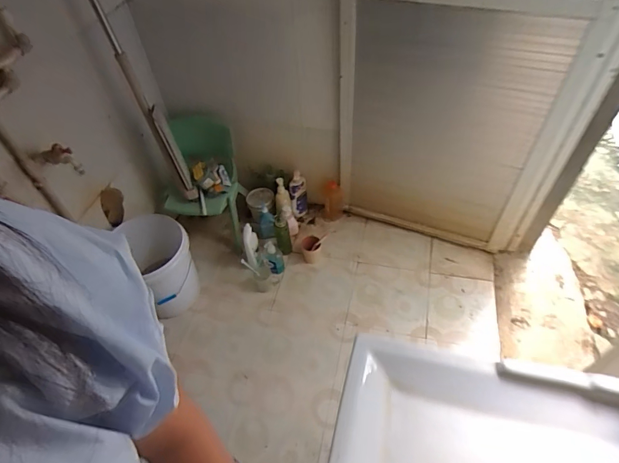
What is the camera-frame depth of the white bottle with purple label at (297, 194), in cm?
174.7
